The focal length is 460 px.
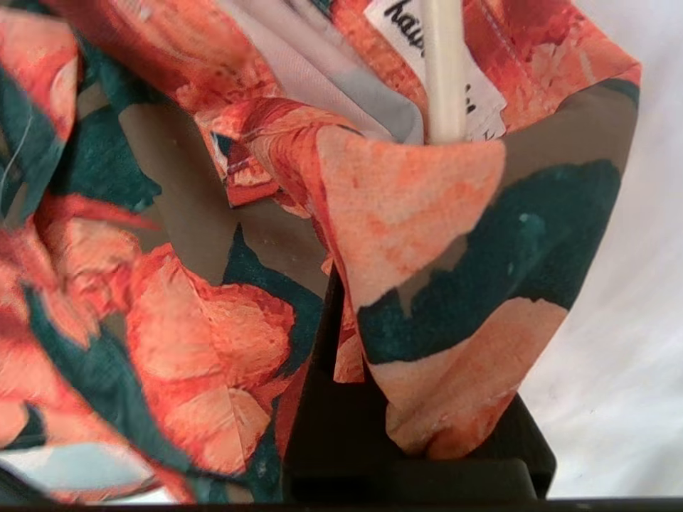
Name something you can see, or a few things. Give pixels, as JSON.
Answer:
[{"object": "collar", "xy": [430, 212]}]

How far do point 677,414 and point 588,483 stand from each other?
0.045m

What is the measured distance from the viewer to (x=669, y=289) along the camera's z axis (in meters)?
0.140

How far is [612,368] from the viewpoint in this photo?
15.6 cm

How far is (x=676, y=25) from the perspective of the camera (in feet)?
0.378

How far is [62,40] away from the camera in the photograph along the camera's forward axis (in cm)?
13.8

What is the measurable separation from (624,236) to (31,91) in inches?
7.44

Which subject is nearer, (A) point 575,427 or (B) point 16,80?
(B) point 16,80

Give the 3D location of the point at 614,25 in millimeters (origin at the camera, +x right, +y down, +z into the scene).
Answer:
(73, -61, 119)

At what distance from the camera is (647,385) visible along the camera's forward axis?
15.4 centimetres

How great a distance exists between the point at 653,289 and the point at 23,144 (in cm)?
21.0

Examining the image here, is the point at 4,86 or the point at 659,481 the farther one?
the point at 659,481

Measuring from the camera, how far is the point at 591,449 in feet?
0.559

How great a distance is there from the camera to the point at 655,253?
13.7 cm

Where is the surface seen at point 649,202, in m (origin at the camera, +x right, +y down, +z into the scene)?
(0.091, -0.016, 0.132)

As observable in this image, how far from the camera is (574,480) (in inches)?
7.00

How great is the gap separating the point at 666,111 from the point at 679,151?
0.040ft
